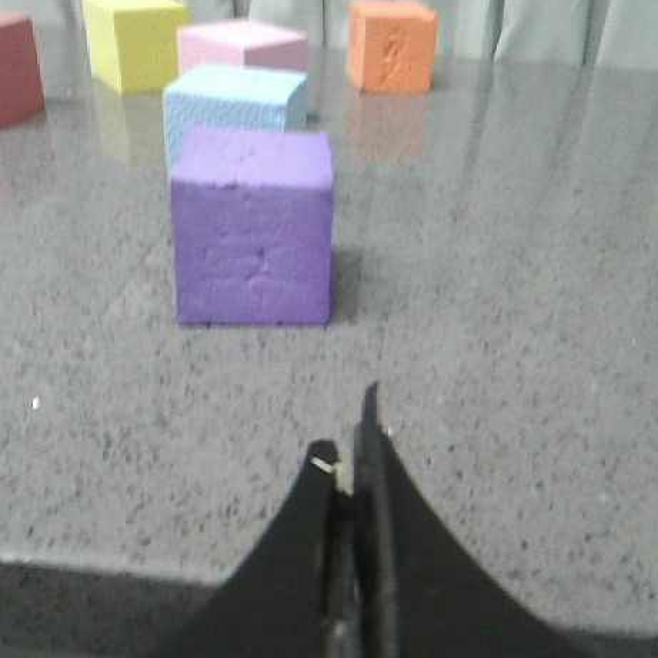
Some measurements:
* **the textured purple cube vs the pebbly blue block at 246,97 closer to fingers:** the textured purple cube
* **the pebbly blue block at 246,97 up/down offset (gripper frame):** 1.7 inches up
